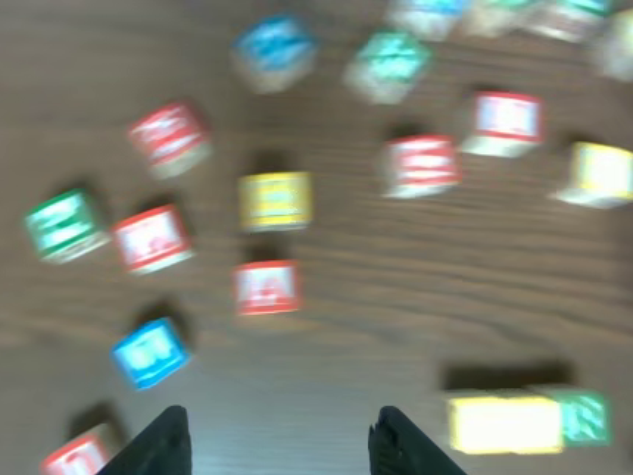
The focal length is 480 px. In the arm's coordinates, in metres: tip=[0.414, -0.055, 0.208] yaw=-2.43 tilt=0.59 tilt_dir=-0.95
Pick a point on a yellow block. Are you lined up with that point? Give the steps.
Yellow block: at (501, 425)
Where the gripper would land: (254, 361)
Offset right in the picture ≈ 0.145 m
Offset up in the picture ≈ -0.035 m
Picture right, in the arm's axes = (cos(yaw), sin(yaw)) = (cos(-2.43), sin(-2.43)) = (-0.757, -0.653)
Picture up, in the arm's axes = (-sin(yaw), cos(yaw)) = (0.653, -0.757)
Move = offset right · picture right + offset up · picture up = 0.145 · (-0.757, -0.653) + (-0.035) · (0.653, -0.757) = (-0.133, -0.068) m
Target = tip + move = (0.414, -0.055) + (-0.133, -0.068) = (0.281, -0.123) m
Length of the move = √((-0.133)² + (-0.068)²) = 0.149 m
Lined up (within 0.02 m)? 0.149 ≥ 0.02, so no
